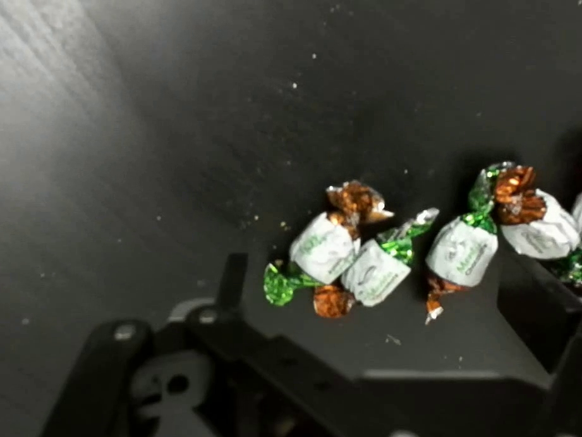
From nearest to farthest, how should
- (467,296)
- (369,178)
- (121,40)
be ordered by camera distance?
(121,40), (369,178), (467,296)

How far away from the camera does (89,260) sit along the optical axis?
17.4cm

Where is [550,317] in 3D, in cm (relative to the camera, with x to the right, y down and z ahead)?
(7.2, 2.8, 13.0)

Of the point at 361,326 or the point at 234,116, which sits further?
the point at 361,326

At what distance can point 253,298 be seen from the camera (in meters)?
0.186

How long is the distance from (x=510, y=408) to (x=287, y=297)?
103mm

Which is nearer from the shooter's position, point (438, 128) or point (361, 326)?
point (438, 128)

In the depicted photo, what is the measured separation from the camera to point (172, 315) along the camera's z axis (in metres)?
0.187

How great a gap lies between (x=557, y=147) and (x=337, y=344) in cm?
11.5

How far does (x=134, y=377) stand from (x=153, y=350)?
0.016m

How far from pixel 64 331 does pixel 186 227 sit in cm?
7.0

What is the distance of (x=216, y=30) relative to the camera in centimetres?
14.2

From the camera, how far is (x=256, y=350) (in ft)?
0.310

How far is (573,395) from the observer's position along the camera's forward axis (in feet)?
0.264

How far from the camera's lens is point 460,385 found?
0.094 m

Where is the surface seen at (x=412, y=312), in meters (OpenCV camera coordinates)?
(0.051, 0.039, 0.195)

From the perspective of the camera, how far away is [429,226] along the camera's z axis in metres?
0.173

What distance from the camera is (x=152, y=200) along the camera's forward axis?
0.165 m

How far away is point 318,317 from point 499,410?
0.110 metres

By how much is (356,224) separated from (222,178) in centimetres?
5.0

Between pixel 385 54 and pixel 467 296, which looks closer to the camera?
pixel 385 54

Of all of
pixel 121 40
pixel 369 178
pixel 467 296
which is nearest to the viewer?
pixel 121 40

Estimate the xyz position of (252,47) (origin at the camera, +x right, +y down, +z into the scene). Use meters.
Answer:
(-0.012, -0.054, 0.145)
